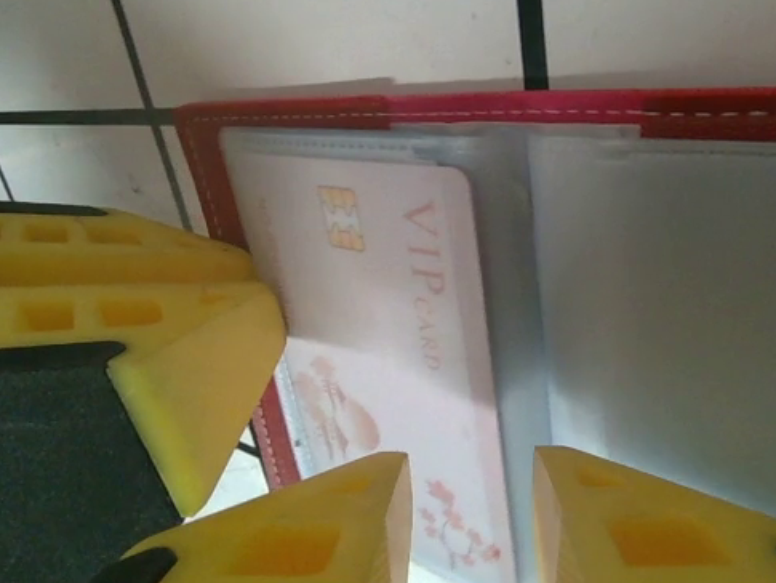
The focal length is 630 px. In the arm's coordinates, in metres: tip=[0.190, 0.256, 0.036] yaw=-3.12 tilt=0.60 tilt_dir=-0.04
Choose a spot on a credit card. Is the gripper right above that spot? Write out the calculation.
Credit card: at (402, 324)
Going straight down, the gripper lands at: (521, 424)
Offset right in the picture ≈ -0.023 m
Offset up in the picture ≈ 0.013 m
Picture right, in the arm's axes = (cos(yaw), sin(yaw)) = (cos(-3.12), sin(-3.12)) = (-1.000, -0.022)
Picture up, in the arm's axes = (-sin(yaw), cos(yaw)) = (0.022, -1.000)
Move = offset right · picture right + offset up · picture up = -0.023 · (-1.000, -0.022) + 0.013 · (0.022, -1.000) = (0.023, -0.012) m
New position = tip + move = (0.190, 0.256) + (0.023, -0.012) = (0.213, 0.244) m
Distance to move = √(0.023² + (-0.012)²) = 0.026 m
Lined up (within 0.02 m)? 0.026 ≥ 0.02, so no
